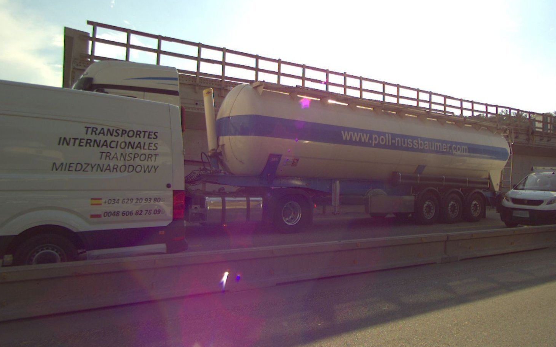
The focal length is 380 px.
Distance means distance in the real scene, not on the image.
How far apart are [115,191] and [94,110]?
1068mm

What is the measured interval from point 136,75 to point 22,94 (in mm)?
3440

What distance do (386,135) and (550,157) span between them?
1136 inches

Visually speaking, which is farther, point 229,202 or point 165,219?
point 229,202

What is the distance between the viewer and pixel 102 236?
4991 millimetres

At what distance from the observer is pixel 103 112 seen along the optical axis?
5070 mm

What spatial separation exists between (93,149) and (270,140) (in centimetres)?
511

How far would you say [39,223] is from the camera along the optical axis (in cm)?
461

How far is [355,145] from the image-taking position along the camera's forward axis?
10930 millimetres

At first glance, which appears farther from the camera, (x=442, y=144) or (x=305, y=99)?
(x=442, y=144)

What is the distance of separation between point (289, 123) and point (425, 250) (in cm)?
460

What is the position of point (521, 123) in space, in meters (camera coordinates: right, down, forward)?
(17.91, -3.57, 27.80)

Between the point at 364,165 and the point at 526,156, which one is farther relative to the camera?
the point at 526,156

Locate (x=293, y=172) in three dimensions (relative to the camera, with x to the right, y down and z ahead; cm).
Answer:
(43, -2, 1056)

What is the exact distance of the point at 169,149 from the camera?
547 centimetres

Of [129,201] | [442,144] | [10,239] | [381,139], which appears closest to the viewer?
[10,239]

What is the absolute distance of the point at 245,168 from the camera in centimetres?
994

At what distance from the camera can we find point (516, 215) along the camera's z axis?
12.3 m

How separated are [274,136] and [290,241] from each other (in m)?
2.69

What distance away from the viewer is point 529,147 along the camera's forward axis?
29506 millimetres

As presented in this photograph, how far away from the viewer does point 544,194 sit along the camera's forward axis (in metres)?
11.7

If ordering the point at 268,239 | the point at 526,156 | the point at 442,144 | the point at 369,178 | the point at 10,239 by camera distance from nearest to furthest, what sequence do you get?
the point at 10,239 < the point at 268,239 < the point at 369,178 < the point at 442,144 < the point at 526,156

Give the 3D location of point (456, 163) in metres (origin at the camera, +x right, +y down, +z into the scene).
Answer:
(6.39, -0.34, 13.51)
